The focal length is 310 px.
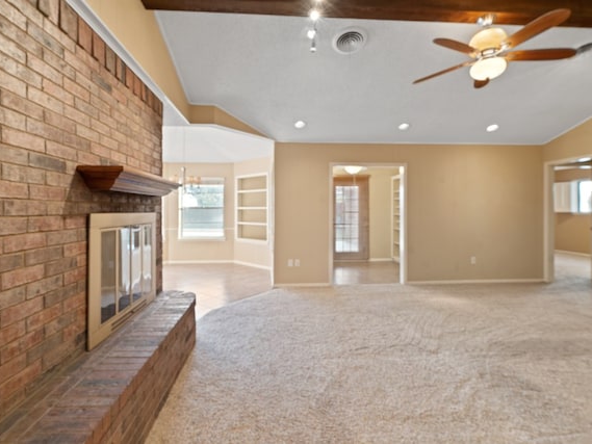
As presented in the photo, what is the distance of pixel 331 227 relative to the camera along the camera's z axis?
505 cm

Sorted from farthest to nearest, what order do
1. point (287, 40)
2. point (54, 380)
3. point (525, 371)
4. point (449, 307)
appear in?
point (449, 307), point (287, 40), point (525, 371), point (54, 380)

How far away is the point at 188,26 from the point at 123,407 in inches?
117

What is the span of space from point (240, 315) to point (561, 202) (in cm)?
970

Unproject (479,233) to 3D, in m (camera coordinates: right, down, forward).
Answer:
(3.14, 0.20, 5.30)

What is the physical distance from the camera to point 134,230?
242cm

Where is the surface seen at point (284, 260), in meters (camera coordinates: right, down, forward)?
(-0.19, 0.62, 4.99)

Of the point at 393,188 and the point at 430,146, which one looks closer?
the point at 430,146

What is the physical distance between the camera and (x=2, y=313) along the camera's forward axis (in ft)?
4.06

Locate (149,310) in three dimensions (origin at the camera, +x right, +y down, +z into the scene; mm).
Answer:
(-1206, 726, 2509)

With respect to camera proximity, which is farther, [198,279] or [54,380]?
[198,279]

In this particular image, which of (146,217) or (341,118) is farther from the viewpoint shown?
(341,118)

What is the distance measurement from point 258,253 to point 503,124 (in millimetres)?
4984

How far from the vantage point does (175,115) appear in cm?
348

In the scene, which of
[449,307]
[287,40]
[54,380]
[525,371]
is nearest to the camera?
[54,380]

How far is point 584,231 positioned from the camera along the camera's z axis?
8.30m

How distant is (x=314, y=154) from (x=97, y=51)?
11.5 feet

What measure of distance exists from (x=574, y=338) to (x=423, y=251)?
7.74ft

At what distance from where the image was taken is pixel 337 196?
7325mm

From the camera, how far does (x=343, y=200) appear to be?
7335mm

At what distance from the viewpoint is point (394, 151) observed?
17.0 feet

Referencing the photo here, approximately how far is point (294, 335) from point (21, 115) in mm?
2669

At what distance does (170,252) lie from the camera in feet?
23.5
